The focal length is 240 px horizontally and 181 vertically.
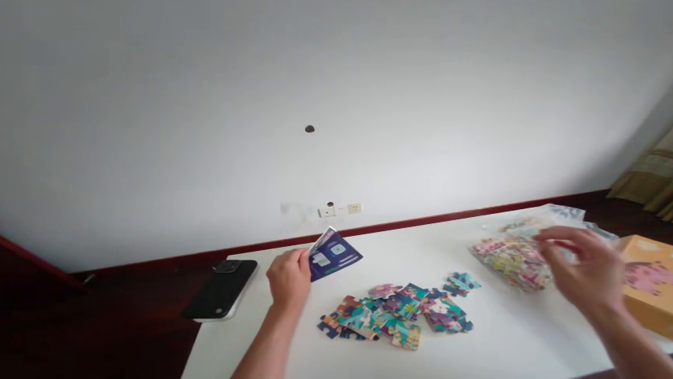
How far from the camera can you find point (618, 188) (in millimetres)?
1616

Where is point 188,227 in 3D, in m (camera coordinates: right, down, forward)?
(-1.076, 0.384, 1.864)

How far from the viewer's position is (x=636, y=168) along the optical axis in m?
1.541

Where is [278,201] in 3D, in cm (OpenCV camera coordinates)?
(-34.0, 10.6, 149.9)

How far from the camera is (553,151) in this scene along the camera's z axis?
5.149 ft

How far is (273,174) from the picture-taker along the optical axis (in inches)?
59.03

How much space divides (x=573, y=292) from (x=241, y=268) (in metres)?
0.566

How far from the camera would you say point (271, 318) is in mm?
364

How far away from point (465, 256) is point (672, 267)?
0.328 m

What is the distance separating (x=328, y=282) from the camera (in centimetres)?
48.8

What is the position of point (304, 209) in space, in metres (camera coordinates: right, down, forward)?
(-0.191, 0.172, 1.504)

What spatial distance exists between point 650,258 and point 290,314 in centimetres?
65.3

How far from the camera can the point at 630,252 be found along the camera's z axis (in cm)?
37.7

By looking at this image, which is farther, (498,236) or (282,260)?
(498,236)

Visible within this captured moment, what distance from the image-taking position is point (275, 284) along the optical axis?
412 millimetres

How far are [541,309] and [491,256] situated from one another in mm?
146

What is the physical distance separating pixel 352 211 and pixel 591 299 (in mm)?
1312

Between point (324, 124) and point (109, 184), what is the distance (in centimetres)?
205.9

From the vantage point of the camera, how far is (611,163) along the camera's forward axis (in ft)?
5.095

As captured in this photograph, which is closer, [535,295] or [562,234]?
[562,234]

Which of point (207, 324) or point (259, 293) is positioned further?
point (259, 293)
